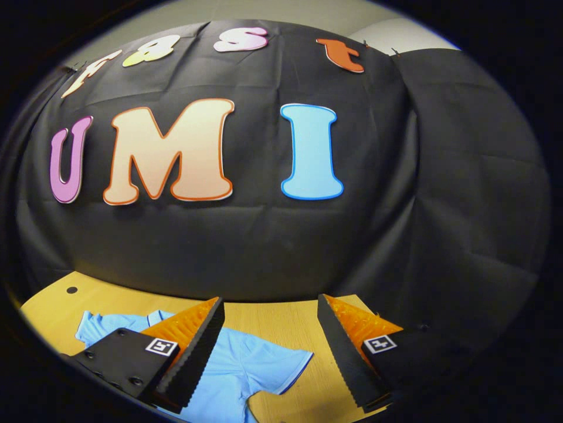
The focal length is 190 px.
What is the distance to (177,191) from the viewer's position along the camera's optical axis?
372 millimetres

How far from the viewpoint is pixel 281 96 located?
0.423 m

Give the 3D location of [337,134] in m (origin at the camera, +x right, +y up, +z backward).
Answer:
(0.159, 0.245, -0.469)

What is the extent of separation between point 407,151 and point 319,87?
42.0cm

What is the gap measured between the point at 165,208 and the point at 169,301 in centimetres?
30.2

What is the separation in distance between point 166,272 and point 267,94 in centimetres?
60.1

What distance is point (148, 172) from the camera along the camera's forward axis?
0.342 metres

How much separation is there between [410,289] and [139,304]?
3.200ft

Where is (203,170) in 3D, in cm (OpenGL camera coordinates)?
(-17.3, 10.6, -38.2)

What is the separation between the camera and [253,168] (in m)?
0.415

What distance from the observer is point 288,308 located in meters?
0.450

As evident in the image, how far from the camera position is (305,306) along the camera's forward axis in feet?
1.515

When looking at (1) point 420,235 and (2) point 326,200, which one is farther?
(1) point 420,235

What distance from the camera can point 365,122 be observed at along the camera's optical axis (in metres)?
0.496

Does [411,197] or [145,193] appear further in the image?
[411,197]

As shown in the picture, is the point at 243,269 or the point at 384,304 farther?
the point at 384,304

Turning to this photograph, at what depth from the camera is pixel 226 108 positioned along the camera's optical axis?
0.384 meters

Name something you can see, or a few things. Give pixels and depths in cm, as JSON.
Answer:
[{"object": "wooden table", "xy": [272, 319], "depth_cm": 39.6}]
